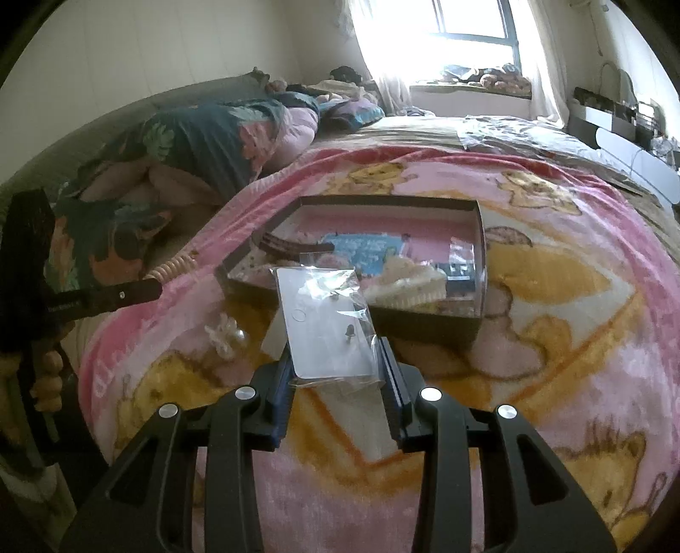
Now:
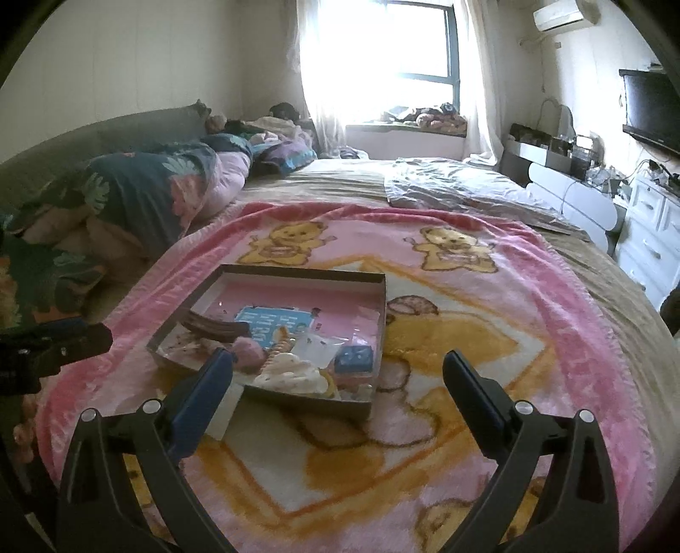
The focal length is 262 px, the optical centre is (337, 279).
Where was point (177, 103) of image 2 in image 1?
[232, 72]
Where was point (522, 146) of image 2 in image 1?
[587, 110]
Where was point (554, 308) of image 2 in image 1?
[638, 256]
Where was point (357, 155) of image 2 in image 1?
[425, 115]
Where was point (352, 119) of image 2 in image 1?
[415, 80]
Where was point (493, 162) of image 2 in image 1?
[560, 125]
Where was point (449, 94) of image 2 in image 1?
[509, 55]
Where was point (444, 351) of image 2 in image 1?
[543, 280]
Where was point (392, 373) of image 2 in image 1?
[494, 298]
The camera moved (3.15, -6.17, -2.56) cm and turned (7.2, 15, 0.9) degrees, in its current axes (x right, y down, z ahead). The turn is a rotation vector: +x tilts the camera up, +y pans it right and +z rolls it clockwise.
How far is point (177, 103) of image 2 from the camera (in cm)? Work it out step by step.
Same point in image 1: (232, 72)
Lens distortion: too large to triangulate
Estimated depth ≈ 146.0 cm
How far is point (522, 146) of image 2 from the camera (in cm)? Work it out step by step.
Same point in image 1: (587, 110)
Lens distortion: too large to triangulate
Estimated depth ≈ 173.7 cm
